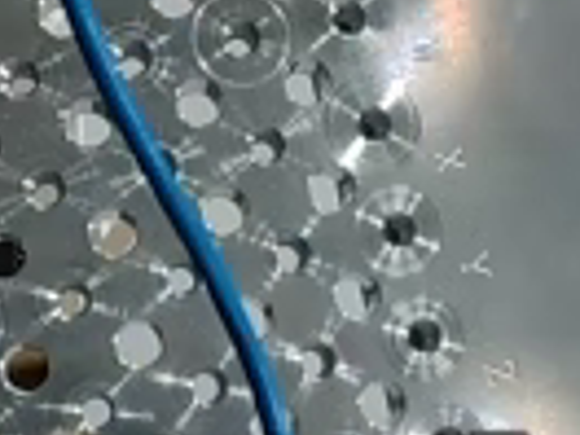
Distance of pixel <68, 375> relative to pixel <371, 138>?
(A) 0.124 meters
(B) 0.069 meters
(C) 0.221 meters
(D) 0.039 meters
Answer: B
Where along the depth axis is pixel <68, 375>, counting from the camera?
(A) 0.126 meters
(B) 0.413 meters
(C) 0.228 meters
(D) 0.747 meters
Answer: C
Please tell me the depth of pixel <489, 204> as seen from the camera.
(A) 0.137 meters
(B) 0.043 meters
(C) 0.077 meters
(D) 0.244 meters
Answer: D
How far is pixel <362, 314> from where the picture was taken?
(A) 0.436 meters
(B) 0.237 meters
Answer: B
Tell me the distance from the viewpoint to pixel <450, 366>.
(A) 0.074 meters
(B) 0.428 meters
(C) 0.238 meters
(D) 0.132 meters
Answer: C
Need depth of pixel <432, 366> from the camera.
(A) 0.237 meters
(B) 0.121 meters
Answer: A
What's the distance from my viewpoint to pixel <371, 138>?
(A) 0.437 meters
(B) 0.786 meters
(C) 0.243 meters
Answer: C
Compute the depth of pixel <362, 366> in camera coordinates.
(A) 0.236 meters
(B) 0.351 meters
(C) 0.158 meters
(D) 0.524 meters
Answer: A
